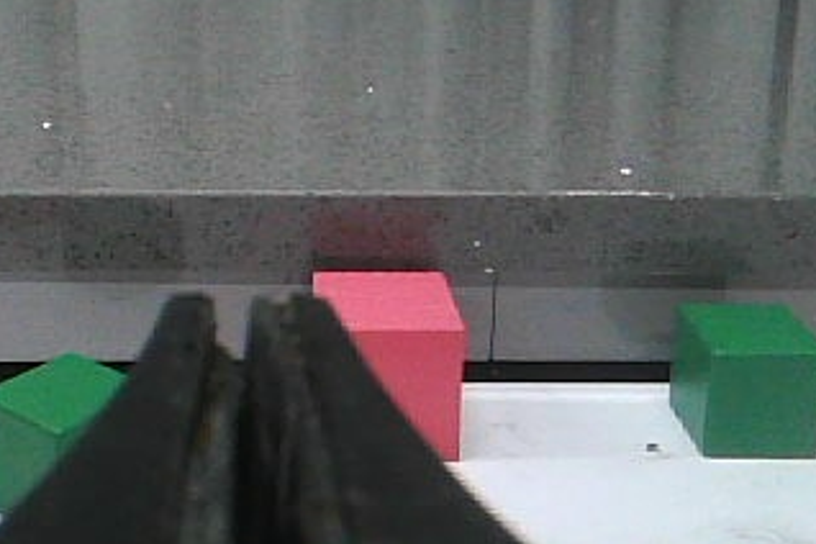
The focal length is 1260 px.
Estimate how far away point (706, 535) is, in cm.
47.5
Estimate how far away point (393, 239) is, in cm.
57.4
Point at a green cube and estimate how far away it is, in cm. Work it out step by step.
Position in the image: (753, 373)
Opposite edges: (747, 454), (753, 303)
Span in pixels = √((753 − 747)² + (454 − 303)²) = 151 px
Real span ≈ 6.5 cm
Depth = focal length × real span / span in pixels = 1260 × 6.5 / 151 = 54.2 cm
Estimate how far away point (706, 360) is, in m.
0.53
